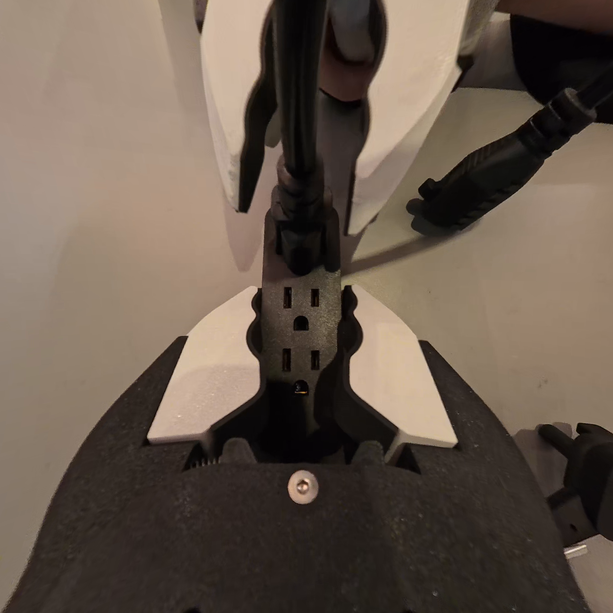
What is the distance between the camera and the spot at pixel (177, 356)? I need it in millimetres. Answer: 83 millimetres
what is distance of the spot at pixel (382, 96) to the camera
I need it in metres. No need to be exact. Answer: 0.08 metres
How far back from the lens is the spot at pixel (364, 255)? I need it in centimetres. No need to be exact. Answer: 15 centimetres
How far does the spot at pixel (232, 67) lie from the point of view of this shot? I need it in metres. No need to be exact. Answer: 0.09 metres
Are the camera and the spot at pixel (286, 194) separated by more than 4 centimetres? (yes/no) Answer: yes
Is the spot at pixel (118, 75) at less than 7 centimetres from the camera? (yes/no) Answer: no
